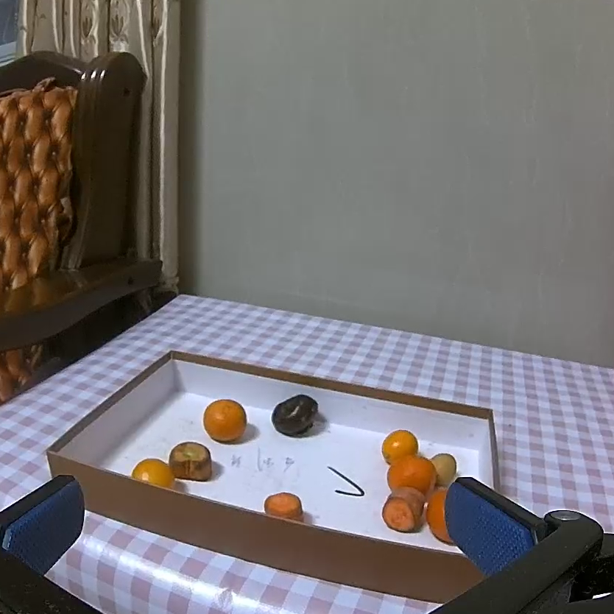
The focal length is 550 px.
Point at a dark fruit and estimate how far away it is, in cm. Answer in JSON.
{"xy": [293, 416], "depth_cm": 49.3}
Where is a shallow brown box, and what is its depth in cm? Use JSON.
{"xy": [341, 542], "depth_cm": 31.9}
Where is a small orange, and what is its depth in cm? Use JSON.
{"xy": [415, 472], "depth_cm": 40.4}
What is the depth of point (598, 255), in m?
0.661
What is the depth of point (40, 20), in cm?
78.0
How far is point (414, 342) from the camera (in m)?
0.737
